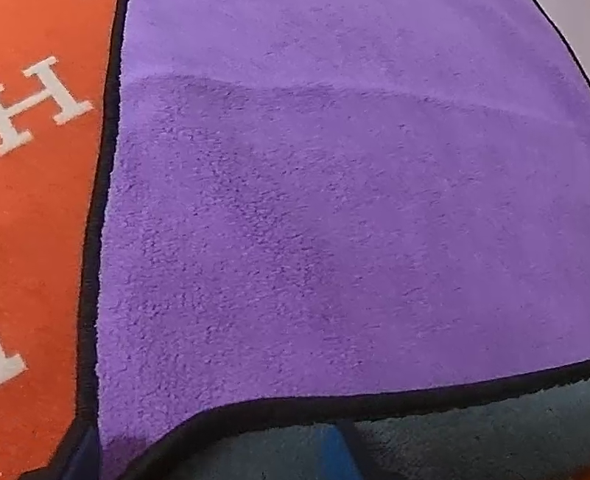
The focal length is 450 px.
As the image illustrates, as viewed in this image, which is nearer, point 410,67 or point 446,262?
point 446,262

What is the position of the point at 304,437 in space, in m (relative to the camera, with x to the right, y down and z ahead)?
(0.004, 0.051, 0.111)

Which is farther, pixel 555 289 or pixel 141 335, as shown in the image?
pixel 555 289

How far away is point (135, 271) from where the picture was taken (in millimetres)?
138

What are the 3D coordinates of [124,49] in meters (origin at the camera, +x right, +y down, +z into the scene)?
(-0.071, -0.088, 0.180)

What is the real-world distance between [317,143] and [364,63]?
5.7 centimetres

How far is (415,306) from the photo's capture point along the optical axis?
0.151m

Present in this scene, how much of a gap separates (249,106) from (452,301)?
4.13 inches

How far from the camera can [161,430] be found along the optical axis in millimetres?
120

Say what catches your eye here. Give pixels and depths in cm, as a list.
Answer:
- purple towel [356,169]: 17.0 cm

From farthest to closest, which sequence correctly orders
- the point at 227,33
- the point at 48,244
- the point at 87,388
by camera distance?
the point at 227,33, the point at 48,244, the point at 87,388

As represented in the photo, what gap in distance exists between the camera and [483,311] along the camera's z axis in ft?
0.511

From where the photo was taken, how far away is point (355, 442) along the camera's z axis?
0.095 metres

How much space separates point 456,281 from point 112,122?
5.57 inches

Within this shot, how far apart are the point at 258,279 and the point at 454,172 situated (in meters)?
0.095

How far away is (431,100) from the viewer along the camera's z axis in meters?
0.195

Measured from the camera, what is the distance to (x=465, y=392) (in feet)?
0.426

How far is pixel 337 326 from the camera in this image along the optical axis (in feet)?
0.469
